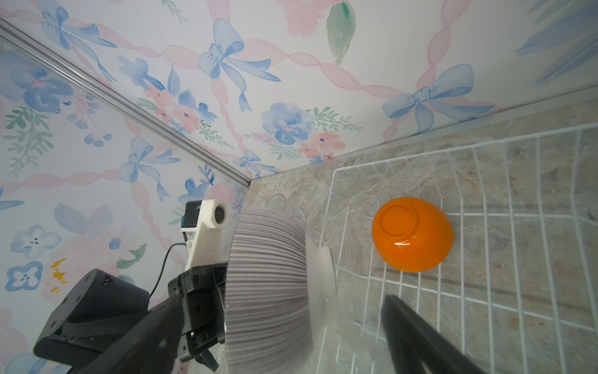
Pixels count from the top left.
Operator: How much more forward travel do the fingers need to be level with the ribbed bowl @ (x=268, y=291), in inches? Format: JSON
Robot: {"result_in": 0.4}
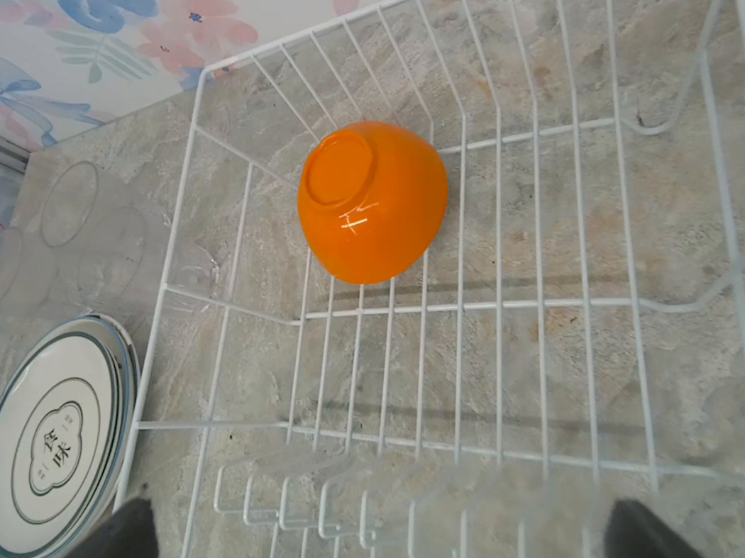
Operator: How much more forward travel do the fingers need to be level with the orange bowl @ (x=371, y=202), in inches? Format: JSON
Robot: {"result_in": 8.9}
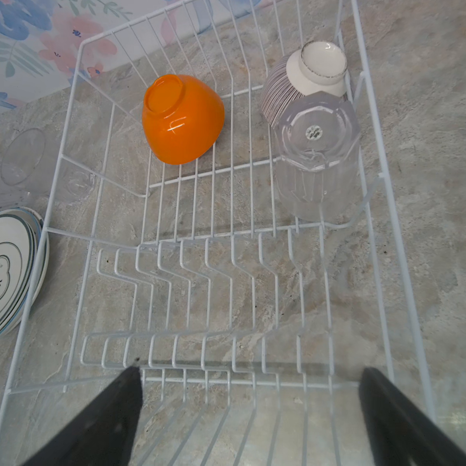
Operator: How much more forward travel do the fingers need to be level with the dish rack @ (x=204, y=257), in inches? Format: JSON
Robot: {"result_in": 8.8}
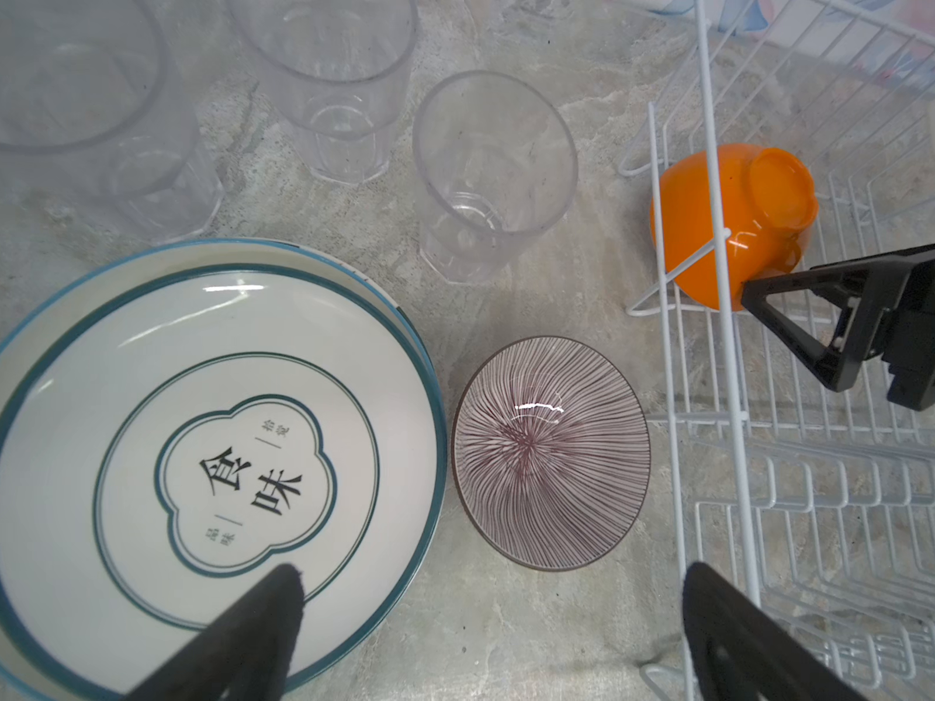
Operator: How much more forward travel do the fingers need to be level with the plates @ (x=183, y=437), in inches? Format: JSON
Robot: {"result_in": 3.5}
